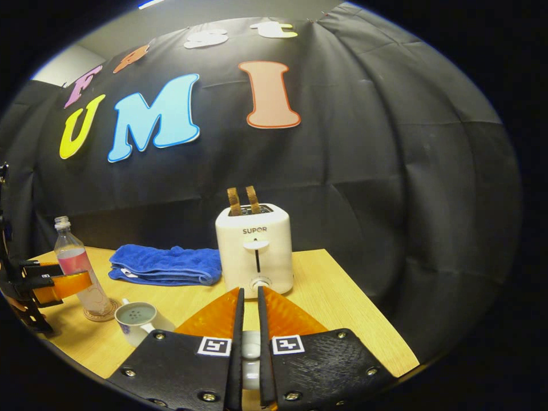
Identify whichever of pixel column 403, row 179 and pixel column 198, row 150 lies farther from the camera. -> pixel column 198, row 150
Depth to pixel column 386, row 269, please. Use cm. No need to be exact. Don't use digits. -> forty-two centimetres
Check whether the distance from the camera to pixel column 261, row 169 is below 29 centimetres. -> no
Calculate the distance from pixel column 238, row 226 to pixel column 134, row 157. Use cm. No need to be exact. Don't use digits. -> forty-six centimetres
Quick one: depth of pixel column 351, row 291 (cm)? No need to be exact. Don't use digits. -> twenty-seven centimetres
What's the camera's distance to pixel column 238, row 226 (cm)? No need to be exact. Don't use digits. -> twenty-six centimetres
